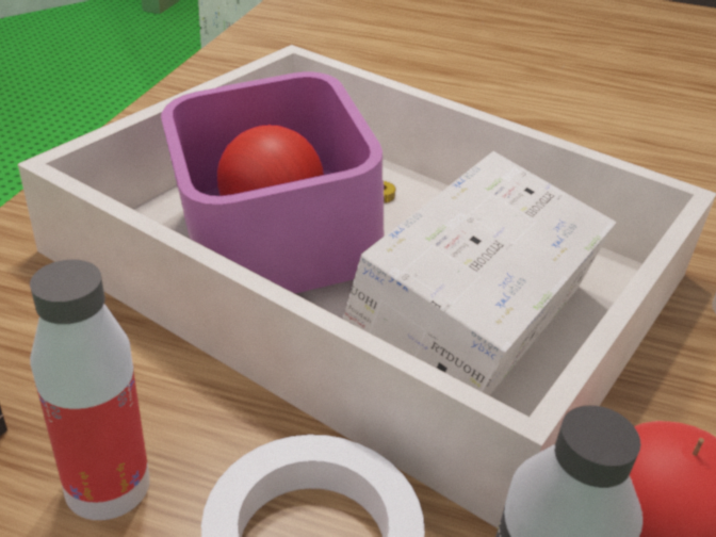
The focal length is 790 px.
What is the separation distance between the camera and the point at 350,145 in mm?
589

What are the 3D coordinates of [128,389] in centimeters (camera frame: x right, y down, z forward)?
(-11.0, 5.8, 38.2)

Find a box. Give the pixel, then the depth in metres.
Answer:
(477,272), 0.486 metres

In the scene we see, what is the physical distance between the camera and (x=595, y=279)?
23.97 inches

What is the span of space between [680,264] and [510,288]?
0.540 feet

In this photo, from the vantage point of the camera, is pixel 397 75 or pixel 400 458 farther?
pixel 397 75

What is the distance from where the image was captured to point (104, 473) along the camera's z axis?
0.397m

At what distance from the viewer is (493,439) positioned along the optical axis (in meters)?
0.398

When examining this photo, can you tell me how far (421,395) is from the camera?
415mm

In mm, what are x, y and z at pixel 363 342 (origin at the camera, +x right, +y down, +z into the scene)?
(3, 40, 430)

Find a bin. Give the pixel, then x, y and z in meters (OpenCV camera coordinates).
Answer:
[287,217], at (-0.046, -0.033, 0.514)

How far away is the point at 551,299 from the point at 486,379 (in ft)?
0.228

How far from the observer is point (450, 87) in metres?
0.879

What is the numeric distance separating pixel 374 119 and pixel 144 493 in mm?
409

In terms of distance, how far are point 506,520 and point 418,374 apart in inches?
3.88

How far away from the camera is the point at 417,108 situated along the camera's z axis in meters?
0.687

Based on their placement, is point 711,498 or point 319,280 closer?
point 711,498

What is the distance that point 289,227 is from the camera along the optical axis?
52.0 cm
